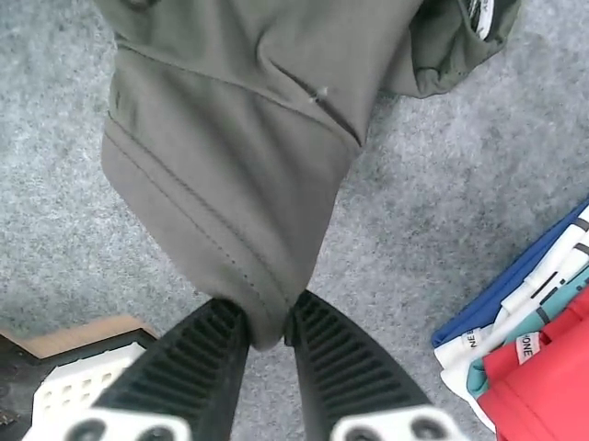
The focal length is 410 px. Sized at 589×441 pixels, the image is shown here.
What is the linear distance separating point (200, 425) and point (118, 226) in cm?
16.0

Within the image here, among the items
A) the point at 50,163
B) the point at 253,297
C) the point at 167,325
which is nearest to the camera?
the point at 253,297

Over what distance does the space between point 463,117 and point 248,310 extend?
15.5cm

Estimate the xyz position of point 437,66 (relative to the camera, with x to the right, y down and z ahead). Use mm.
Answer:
(64, -74, 199)

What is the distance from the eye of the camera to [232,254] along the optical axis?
126 mm

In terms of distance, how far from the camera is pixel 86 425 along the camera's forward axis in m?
0.071

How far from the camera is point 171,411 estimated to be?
0.262ft

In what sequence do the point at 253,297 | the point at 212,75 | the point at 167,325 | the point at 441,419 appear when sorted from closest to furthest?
the point at 441,419, the point at 253,297, the point at 212,75, the point at 167,325

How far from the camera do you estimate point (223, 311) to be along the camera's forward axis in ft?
0.381

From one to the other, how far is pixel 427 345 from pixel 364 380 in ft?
0.579

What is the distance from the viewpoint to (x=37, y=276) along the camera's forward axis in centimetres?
21.7

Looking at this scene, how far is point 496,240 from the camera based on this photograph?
0.770 ft

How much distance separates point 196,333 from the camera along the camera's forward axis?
0.342 ft

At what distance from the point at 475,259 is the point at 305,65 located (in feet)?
0.479

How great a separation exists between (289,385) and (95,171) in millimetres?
160

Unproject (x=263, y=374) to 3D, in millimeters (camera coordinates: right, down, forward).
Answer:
(-23, 89, 240)

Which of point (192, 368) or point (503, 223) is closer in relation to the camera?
point (192, 368)

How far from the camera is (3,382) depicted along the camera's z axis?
229 mm

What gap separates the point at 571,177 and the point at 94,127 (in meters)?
0.249

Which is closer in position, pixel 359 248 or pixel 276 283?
pixel 276 283

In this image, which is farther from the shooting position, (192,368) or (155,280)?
(155,280)

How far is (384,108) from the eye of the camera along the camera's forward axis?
0.686ft

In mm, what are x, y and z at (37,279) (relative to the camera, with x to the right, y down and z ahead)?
(-139, 31, 218)
